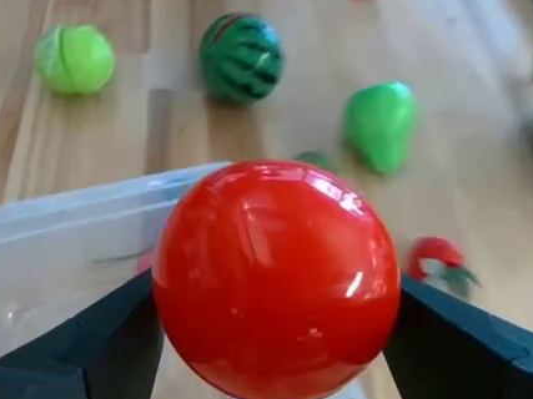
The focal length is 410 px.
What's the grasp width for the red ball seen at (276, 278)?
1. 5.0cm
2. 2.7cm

1.

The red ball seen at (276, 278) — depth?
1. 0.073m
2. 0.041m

1.

